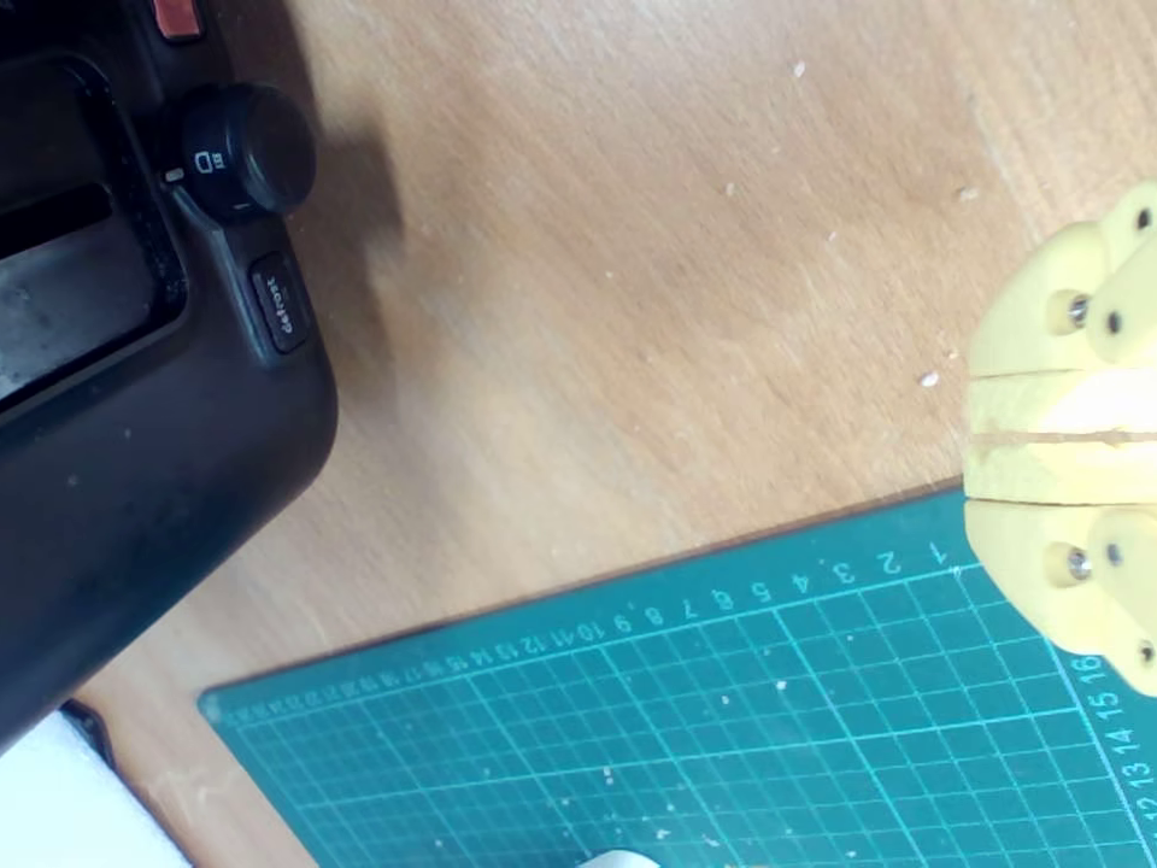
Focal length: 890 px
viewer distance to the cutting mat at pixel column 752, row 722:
336 millimeters.
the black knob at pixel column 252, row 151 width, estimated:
37 millimeters.
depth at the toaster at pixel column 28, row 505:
195 millimeters.
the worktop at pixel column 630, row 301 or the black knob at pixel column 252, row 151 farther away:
The worktop.
